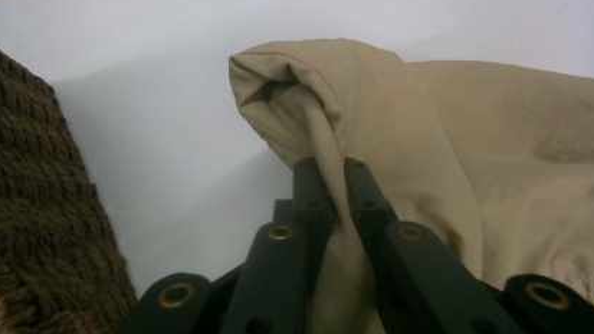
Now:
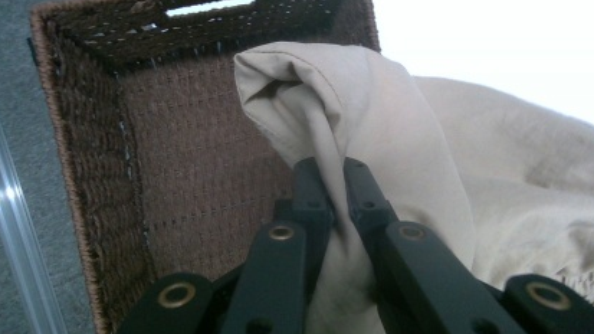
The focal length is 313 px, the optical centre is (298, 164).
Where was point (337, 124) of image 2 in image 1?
moved
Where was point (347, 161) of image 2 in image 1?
moved
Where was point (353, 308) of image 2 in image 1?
moved
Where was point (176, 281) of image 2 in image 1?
on the gripper
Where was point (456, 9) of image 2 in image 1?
[267, 18]
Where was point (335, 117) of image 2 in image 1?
moved
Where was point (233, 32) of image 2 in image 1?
out of view
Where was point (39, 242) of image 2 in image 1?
out of view
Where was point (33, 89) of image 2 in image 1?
out of view
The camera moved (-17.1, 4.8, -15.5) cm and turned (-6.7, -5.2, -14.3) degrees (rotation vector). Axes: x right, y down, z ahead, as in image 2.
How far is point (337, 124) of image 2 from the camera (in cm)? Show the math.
Match in image 1: it moved, so can't triangulate
Depth ≈ 10.1 cm
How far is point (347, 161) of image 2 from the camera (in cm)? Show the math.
Match in image 1: it moved, so can't triangulate
Depth ≈ 11.1 cm
